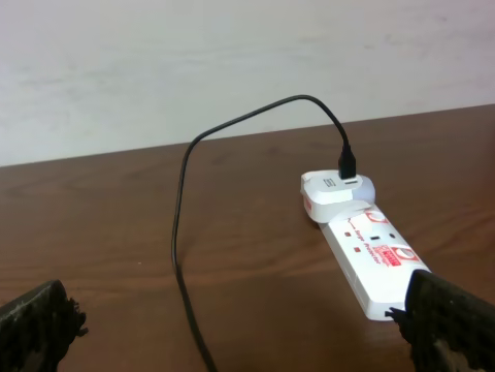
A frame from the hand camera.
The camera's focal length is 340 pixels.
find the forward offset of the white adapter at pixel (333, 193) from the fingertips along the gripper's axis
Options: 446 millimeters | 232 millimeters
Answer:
232 millimeters
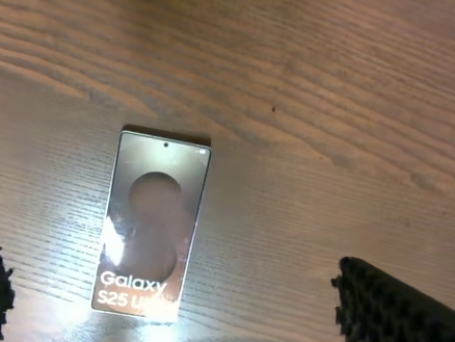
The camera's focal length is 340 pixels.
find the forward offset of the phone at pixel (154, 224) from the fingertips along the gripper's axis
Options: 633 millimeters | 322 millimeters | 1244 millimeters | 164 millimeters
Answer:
164 millimeters
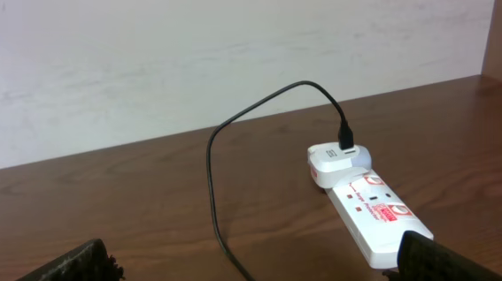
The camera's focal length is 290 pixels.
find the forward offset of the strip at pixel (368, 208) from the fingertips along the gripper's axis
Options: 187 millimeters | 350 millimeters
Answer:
187 millimeters
